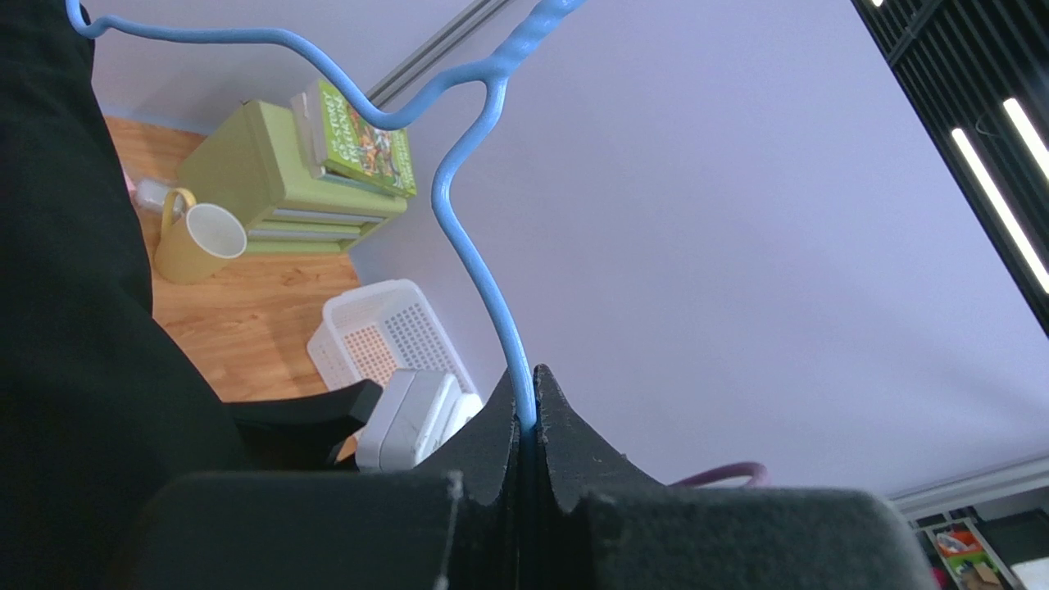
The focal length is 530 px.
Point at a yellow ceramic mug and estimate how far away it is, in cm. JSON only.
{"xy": [202, 238], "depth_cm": 70.5}
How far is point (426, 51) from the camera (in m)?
0.987
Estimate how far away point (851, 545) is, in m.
0.031
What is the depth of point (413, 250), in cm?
104.5
